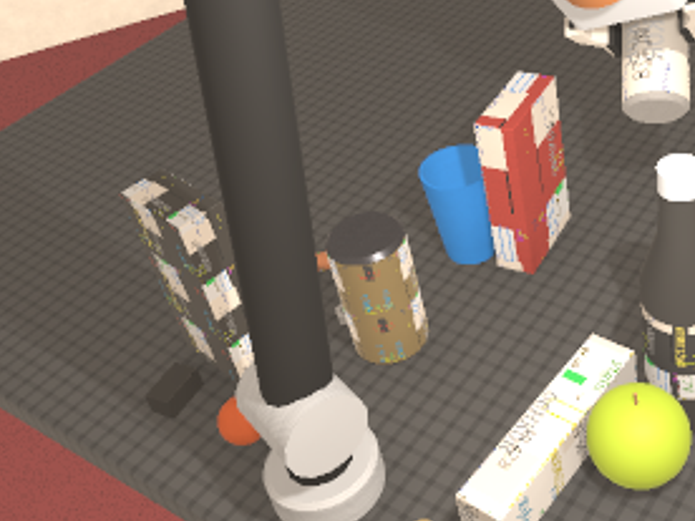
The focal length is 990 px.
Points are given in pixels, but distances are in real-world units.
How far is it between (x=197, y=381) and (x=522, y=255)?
11.97 inches

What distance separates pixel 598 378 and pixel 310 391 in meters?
0.22

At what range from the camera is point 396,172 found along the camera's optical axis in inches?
42.58

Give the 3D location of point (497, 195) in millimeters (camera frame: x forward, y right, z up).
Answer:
(867, 132, 57)

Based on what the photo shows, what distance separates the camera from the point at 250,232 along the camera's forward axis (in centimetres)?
61.3

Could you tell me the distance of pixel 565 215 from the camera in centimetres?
94.6

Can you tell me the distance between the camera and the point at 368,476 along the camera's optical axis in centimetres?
74.3

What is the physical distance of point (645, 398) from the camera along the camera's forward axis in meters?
0.69

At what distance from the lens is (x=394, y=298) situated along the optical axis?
0.82 m

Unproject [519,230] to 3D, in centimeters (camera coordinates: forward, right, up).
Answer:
(88.0, 15.4, 2.6)

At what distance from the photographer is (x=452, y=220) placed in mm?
901

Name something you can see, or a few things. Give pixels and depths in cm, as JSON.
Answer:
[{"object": "cup", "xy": [459, 207], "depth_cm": 88.6}, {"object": "block", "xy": [175, 391], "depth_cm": 87.3}, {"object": "box", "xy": [192, 265], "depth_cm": 80.1}]

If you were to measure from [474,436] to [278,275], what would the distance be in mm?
247

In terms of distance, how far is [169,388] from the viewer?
0.88m

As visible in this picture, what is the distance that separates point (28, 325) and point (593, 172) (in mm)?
574
